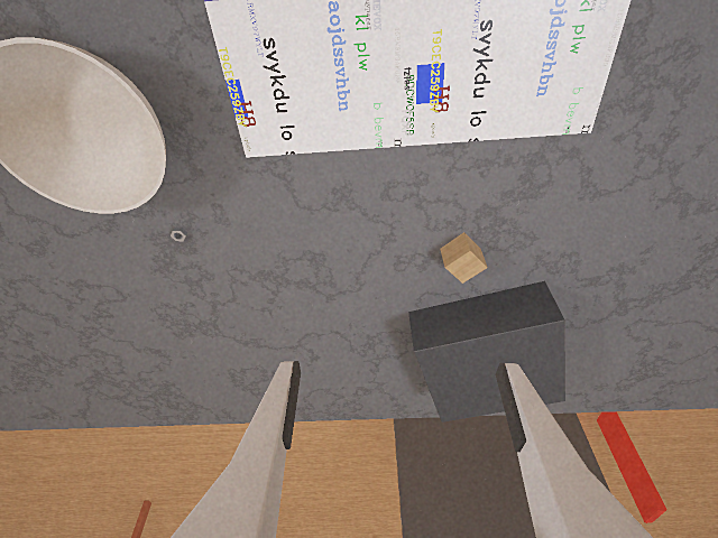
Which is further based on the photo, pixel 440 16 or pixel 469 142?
pixel 469 142

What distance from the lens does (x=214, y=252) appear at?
17.31 inches

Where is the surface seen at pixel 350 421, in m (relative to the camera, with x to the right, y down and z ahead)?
(-0.044, 0.802, 2.205)

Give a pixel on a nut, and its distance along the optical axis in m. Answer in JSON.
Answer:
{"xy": [176, 235], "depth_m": 0.421}

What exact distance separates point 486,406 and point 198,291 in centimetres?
37.6

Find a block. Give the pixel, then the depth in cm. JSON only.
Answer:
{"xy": [463, 258], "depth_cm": 40.8}

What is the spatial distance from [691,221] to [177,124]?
19.37 inches

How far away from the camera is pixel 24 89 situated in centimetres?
31.6

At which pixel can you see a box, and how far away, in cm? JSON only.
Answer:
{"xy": [485, 340], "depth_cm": 44.4}

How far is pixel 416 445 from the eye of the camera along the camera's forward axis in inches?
59.06

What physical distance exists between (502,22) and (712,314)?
1.476ft

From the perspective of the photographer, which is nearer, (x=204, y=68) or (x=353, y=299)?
(x=204, y=68)

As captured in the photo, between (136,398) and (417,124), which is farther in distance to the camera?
(136,398)

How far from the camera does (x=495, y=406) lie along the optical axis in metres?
0.529

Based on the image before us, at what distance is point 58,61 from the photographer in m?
0.306

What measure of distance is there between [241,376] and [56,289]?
0.243 meters

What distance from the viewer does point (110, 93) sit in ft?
1.080

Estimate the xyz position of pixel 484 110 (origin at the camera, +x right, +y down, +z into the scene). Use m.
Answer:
(0.102, -0.130, 0.344)

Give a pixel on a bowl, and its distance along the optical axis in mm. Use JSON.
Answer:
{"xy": [76, 128], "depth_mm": 347}

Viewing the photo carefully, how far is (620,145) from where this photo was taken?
36.5 centimetres

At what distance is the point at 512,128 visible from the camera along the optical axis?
0.354 m
